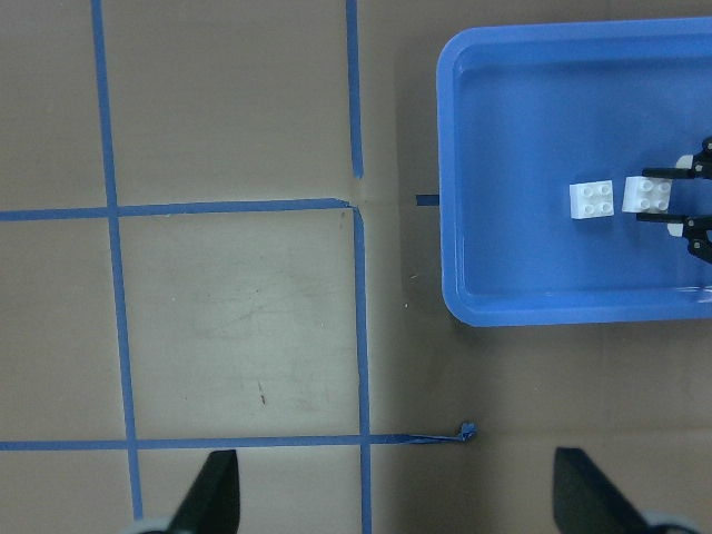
> From the wrist camera view, how far is the block at pixel column 592, row 197 from the fingertips?
0.393 m
